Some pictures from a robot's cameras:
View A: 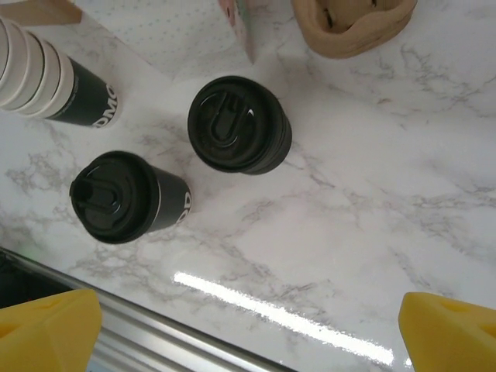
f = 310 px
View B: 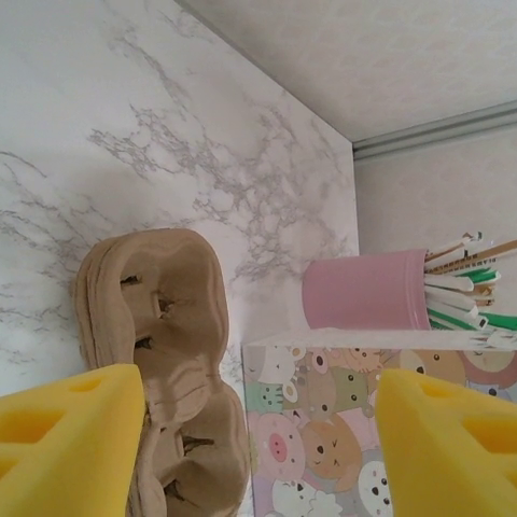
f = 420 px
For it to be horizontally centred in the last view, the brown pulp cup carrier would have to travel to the right.
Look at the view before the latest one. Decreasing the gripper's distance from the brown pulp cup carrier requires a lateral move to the right.
